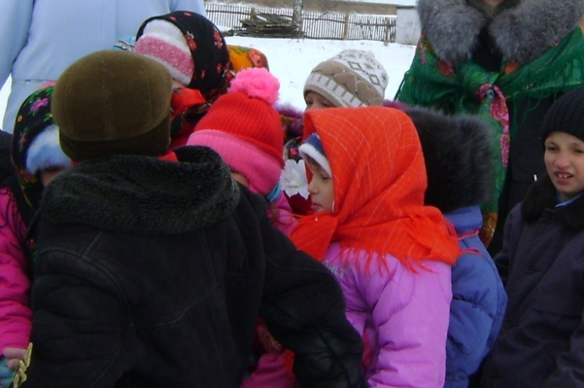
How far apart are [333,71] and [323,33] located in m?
27.8

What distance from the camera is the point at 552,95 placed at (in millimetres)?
3095

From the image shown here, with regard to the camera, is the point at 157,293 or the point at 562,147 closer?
the point at 157,293

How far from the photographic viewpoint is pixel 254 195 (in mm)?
2050

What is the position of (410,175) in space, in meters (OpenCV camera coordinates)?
(0.28, -0.04, 2.20)

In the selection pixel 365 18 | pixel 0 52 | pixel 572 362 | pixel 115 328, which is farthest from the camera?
pixel 365 18

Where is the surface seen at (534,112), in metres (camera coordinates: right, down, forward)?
(0.83, -0.28, 3.15)

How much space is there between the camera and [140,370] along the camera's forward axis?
1796 mm

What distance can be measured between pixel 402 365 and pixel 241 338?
1.21 feet

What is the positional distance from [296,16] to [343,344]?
2607 centimetres

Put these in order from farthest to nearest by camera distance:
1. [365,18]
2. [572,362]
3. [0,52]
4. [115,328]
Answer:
1. [365,18]
2. [0,52]
3. [572,362]
4. [115,328]

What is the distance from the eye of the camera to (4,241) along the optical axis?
2.36 m

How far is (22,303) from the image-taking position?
2.33 metres

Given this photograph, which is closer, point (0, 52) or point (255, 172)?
point (255, 172)

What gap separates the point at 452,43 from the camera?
10.9 ft

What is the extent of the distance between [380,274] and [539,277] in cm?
68

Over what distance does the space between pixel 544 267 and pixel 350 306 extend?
2.29 ft

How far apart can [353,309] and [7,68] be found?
165 cm

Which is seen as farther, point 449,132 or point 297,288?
point 449,132

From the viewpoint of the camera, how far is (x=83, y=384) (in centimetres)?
167

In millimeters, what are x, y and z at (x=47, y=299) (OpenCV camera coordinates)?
(-417, 178, 1652)

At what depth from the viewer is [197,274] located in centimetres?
178

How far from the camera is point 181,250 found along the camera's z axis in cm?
176
